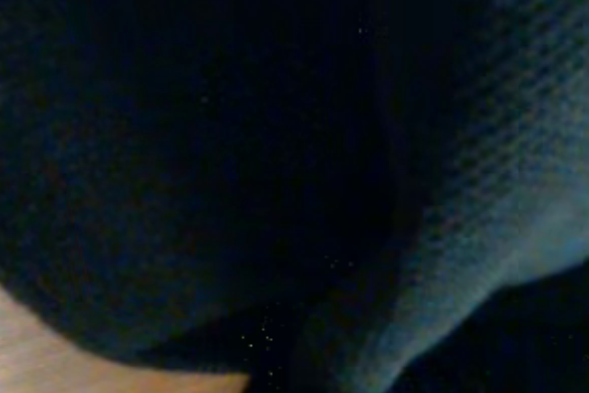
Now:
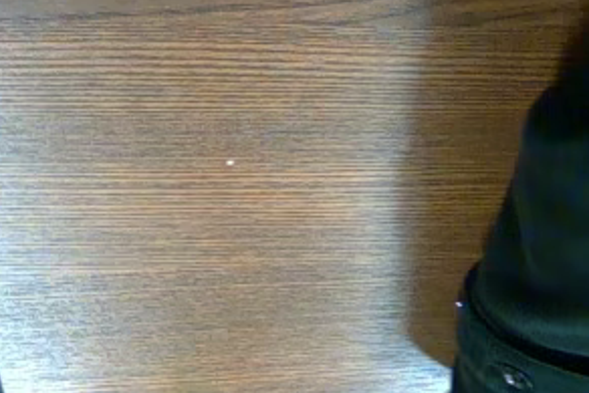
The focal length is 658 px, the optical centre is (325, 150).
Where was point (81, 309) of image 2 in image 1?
out of view
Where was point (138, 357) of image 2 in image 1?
out of view
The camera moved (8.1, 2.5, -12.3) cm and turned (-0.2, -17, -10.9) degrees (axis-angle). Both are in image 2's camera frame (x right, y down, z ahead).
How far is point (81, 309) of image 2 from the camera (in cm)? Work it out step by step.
Match in image 1: out of view, so can't triangulate
Depth by eye ~ 25.9 cm
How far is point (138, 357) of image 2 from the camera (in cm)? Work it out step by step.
Match in image 1: out of view, so can't triangulate
Depth by eye ~ 27.8 cm
